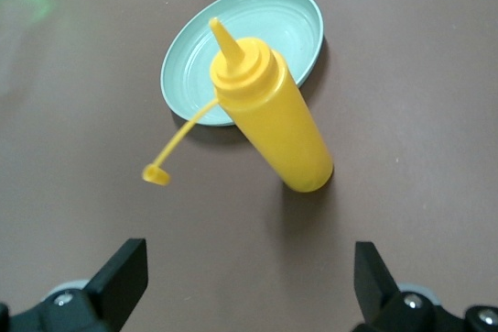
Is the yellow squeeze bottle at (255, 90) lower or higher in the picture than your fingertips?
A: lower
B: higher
B
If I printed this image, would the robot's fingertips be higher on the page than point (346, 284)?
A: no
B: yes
B
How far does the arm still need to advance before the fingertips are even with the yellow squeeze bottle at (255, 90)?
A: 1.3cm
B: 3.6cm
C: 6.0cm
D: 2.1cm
B
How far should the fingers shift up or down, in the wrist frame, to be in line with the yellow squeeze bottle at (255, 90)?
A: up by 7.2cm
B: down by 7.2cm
A
